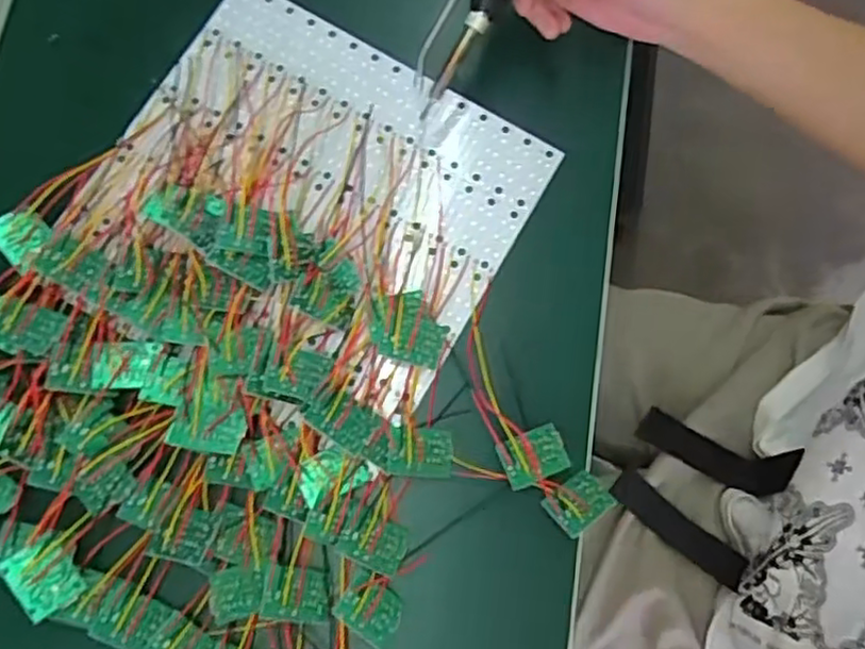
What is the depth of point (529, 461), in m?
0.393
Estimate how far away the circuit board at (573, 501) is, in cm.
39.3
